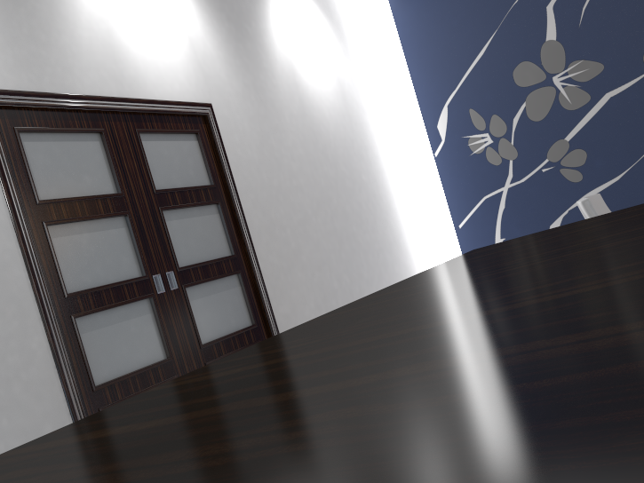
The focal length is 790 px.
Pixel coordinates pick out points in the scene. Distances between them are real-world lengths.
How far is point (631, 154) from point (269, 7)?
3.29 metres

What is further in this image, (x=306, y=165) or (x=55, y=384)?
(x=306, y=165)

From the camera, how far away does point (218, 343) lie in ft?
14.9

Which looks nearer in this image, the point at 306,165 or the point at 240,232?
the point at 240,232

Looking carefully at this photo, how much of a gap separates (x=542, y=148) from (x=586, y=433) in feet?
23.5

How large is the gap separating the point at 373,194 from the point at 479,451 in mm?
6663

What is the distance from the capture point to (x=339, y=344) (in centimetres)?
57

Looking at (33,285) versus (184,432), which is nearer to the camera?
(184,432)

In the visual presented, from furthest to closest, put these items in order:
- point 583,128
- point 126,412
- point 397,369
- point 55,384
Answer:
point 583,128, point 55,384, point 126,412, point 397,369

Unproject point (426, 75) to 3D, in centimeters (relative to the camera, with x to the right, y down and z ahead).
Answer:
(99, -157, 746)

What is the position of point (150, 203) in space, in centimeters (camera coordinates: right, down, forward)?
(-93, -21, 437)

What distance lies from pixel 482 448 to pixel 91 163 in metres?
4.08

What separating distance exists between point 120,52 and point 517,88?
12.8ft

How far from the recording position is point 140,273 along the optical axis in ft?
13.7

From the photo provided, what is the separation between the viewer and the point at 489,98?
721 cm

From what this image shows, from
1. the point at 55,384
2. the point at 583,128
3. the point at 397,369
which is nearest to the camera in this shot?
the point at 397,369

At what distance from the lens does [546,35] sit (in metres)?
6.90

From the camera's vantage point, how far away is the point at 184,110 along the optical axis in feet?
15.8

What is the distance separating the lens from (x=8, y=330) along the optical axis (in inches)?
132

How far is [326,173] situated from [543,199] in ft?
7.12

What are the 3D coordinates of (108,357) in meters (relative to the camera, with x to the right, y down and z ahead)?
(-1.02, 0.56, 3.83)

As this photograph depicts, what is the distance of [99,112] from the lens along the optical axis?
4.22 m

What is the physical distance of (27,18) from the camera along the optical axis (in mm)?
3936
